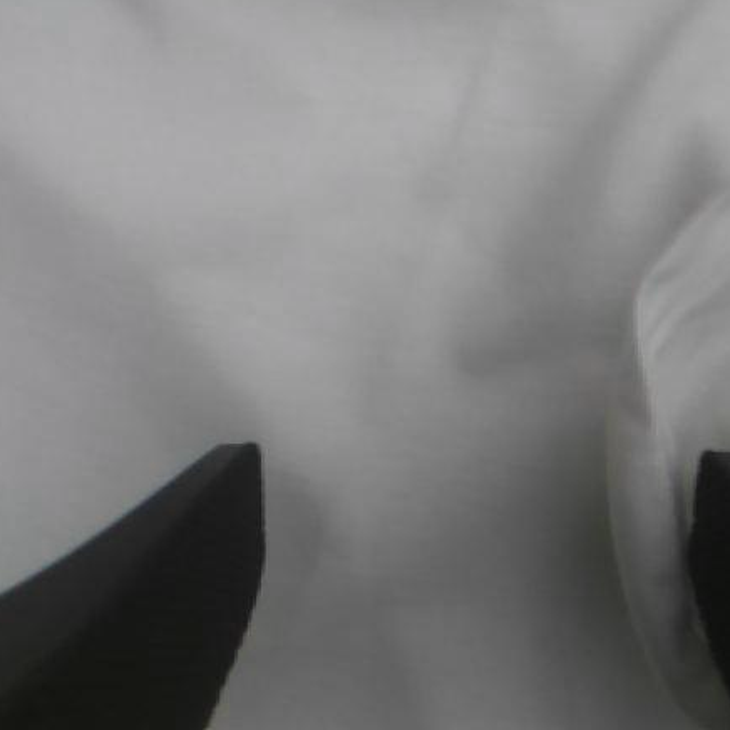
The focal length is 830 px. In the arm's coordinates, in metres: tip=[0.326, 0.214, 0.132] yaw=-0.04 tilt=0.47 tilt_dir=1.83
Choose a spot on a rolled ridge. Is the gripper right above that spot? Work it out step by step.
Rolled ridge: pixel (652, 496)
Going straight down, the gripper lands at: (505, 469)
Offset right in the image ≈ 0.027 m
Offset up in the image ≈ -0.001 m
Image right, in the arm's axes = (cos(yaw), sin(yaw)) = (cos(-0.04), sin(-0.04)) = (0.999, -0.040)
Image up, in the arm's axes = (-sin(yaw), cos(yaw)) = (0.040, 0.999)
Move = offset right · image right + offset up · image up = 0.027 · (0.999, -0.040) + (-0.001) · (0.040, 0.999) = (0.027, -0.002) m
Target = tip + move = (0.326, 0.214) + (0.027, -0.002) = (0.353, 0.212) m
Distance to move = √(0.027² + (-0.002)²) = 0.027 m
Lined up (within 0.02 m)? 0.027 ≥ 0.02, so no
